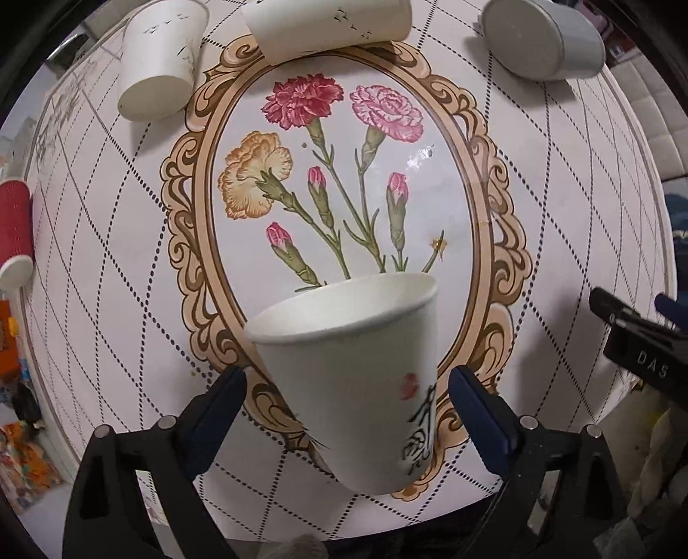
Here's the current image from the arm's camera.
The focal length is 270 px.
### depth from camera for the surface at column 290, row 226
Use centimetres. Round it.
14 cm

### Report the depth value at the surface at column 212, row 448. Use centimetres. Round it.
7 cm

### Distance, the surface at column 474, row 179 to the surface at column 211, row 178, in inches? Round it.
6 in

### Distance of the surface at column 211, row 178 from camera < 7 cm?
no

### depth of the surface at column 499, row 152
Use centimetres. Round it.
14 cm

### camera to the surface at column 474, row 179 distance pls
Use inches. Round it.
5 in

